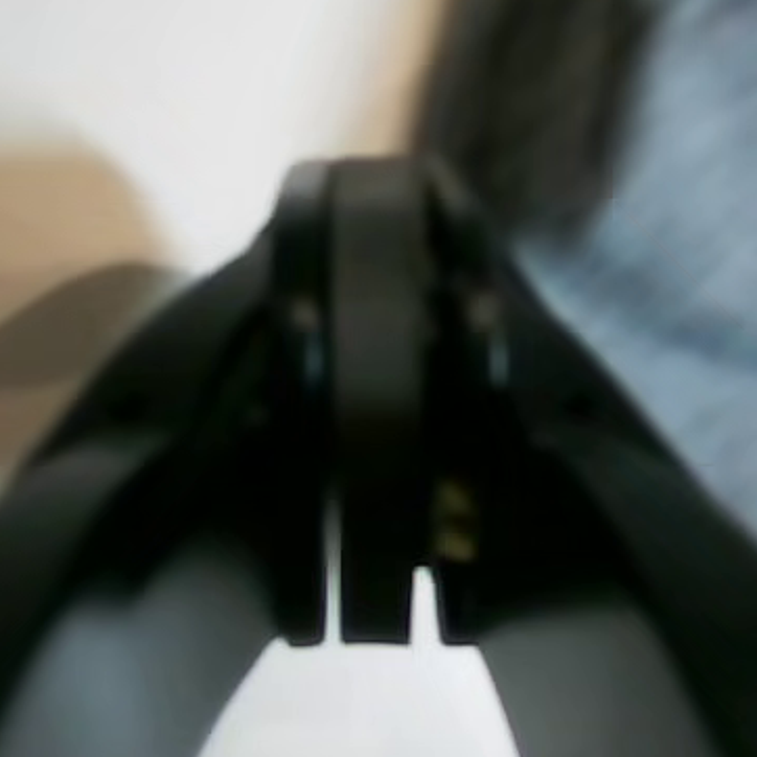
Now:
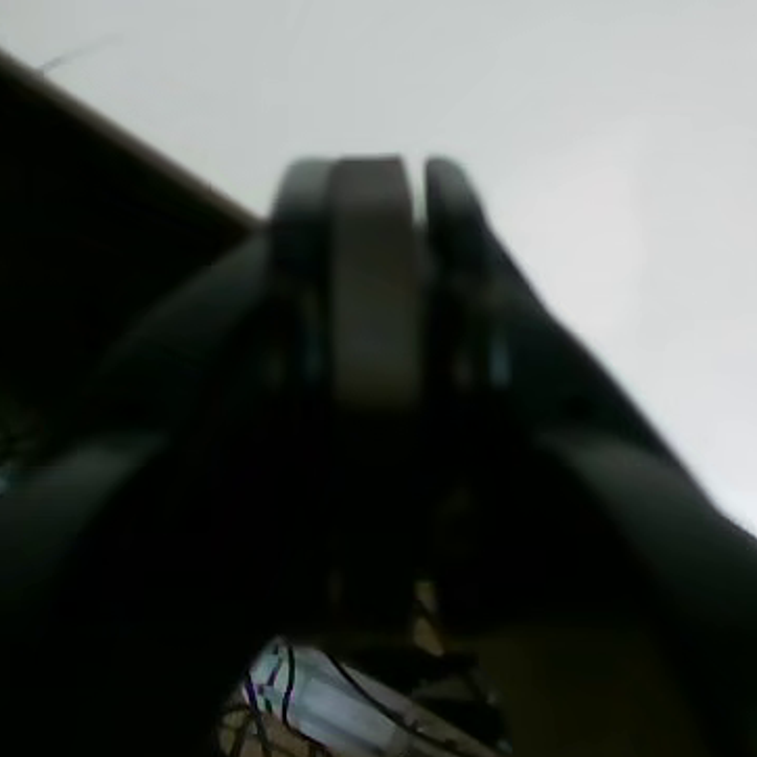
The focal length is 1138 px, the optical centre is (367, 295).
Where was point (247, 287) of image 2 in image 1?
on the gripper
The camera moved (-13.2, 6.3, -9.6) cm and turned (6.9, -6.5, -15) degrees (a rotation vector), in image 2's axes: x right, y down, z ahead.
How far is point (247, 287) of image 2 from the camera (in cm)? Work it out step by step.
Same point in image 1: it moves with the camera, so can't triangulate
Depth ≈ 10.1 cm
